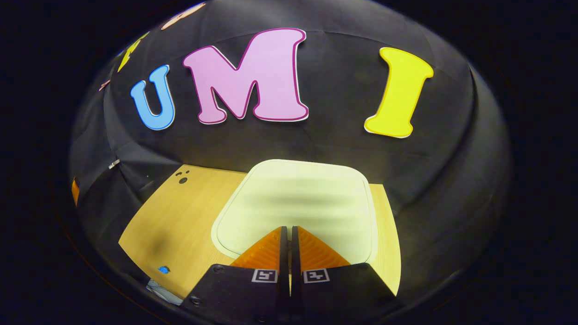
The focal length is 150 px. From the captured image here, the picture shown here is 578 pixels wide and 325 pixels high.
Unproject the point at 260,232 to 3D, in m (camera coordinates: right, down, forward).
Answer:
(-0.035, 0.095, 0.160)

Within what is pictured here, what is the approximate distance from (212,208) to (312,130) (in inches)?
18.77

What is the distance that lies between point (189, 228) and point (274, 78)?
1.972 feet

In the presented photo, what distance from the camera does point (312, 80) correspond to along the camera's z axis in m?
0.296

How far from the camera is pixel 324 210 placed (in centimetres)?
18.9

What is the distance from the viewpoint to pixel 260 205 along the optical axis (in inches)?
7.81

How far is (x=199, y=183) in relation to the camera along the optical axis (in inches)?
24.66

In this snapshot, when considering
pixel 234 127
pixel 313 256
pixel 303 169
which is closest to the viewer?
pixel 313 256

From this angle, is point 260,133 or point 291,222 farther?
point 260,133

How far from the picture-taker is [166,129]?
47.0cm

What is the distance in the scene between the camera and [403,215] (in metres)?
0.533

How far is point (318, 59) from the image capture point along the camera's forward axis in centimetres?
25.2

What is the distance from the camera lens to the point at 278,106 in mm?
364

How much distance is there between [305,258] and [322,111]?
1.179ft

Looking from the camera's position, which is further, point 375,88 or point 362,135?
point 362,135

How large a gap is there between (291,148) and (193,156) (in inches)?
19.59

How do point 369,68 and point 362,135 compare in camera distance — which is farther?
point 362,135

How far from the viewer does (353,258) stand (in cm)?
12.1

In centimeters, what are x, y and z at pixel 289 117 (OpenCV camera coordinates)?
(0.1, -13.6, 38.3)

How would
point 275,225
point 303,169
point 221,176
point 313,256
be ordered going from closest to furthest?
point 313,256, point 275,225, point 303,169, point 221,176

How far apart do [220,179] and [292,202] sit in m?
0.558

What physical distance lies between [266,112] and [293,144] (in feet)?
0.458

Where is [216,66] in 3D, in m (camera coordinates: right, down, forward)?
(-0.190, -0.293, 0.281)
